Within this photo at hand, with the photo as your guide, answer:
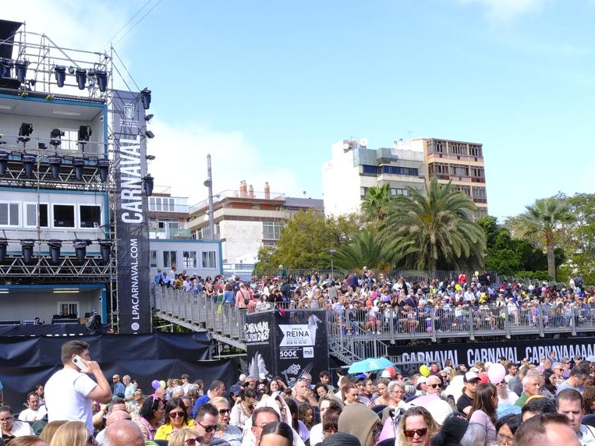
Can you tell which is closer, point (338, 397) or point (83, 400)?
point (83, 400)

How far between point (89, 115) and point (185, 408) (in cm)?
3202

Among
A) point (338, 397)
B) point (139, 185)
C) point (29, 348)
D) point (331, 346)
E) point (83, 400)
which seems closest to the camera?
point (83, 400)

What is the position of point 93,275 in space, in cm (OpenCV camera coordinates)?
(-883, 232, 3682)

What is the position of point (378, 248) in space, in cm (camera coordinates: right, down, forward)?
(531, 167, 5403)

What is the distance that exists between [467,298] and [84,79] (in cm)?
1895

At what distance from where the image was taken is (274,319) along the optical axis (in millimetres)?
22846

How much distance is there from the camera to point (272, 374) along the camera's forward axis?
72.9ft

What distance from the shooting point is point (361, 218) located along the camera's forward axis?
66.1 m

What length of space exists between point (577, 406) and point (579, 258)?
61.4 m

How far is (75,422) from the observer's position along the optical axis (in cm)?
485

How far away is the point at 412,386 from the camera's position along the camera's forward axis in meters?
14.8

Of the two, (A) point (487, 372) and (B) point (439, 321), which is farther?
(B) point (439, 321)

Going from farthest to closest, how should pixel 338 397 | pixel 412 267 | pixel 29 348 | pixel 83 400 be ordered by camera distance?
pixel 412 267 > pixel 29 348 > pixel 338 397 > pixel 83 400

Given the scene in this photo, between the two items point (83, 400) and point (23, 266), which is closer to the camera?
point (83, 400)

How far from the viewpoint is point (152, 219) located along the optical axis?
8098cm

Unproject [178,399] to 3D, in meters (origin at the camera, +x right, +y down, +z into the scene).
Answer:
(-1.36, 2.03, 9.57)

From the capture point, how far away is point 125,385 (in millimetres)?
18161

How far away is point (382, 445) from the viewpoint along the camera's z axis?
25.2ft

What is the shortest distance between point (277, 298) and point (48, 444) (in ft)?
80.8

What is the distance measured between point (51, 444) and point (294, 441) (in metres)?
1.91

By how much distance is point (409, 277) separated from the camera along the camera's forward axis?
39.2 meters

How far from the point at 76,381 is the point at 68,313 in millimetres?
31198
